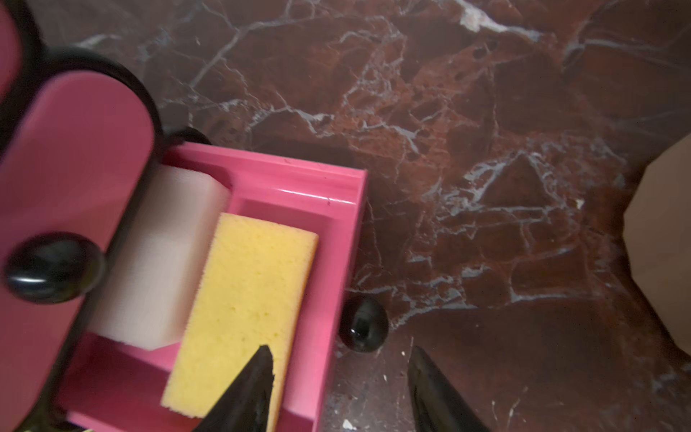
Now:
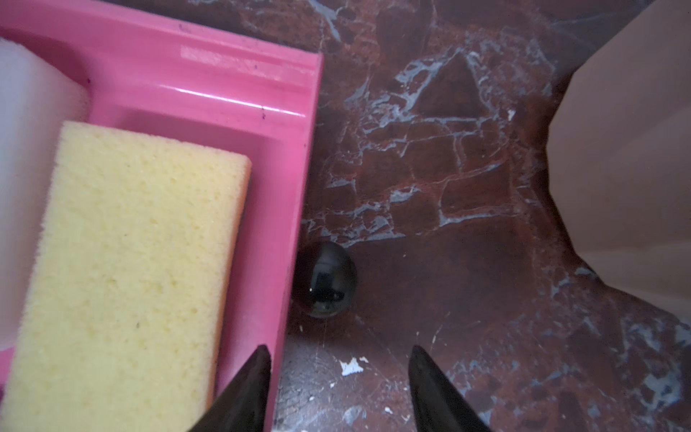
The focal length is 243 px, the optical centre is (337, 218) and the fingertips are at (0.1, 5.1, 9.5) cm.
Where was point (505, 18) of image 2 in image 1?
[564, 123]
